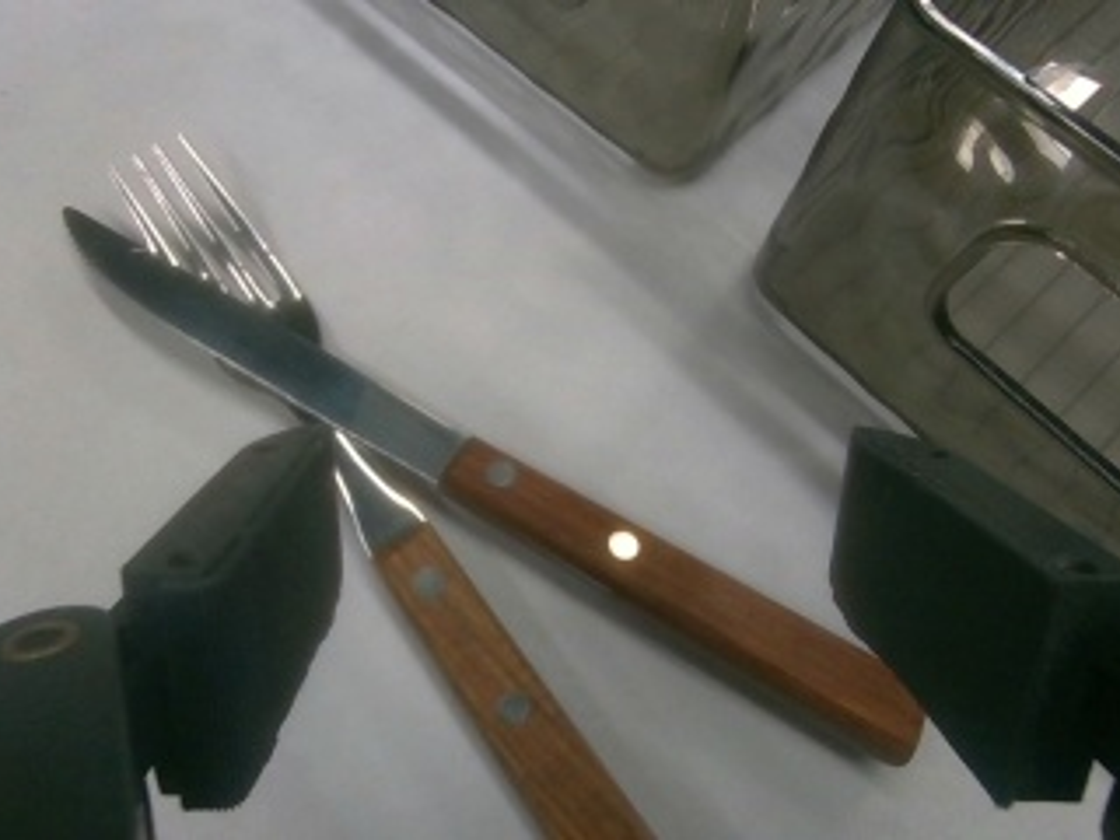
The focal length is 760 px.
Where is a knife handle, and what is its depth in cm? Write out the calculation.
Pixel: (820, 670)
Edges: (458, 452), (918, 733)
Size in the image = sqrt((918 - 458)^2 + (733 - 452)^2) = 539 px
Physical size: about 9.6 cm
Depth = focal length * physical size / size in the image = 760 * 9.6 / 539 = 13.5 cm
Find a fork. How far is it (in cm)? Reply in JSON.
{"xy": [204, 239], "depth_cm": 18.0}
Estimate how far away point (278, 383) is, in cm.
16.0
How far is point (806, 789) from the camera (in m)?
0.140
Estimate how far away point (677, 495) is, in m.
0.159
